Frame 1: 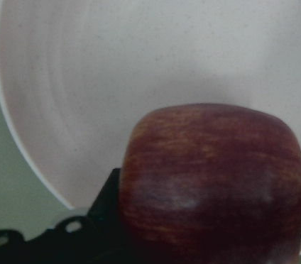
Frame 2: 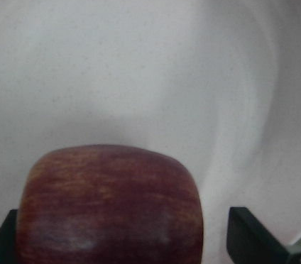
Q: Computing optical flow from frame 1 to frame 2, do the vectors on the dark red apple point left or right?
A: Left
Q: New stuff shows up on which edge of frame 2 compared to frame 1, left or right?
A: Right
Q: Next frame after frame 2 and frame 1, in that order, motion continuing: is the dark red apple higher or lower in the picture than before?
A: Higher
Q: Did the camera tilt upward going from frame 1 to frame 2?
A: Yes
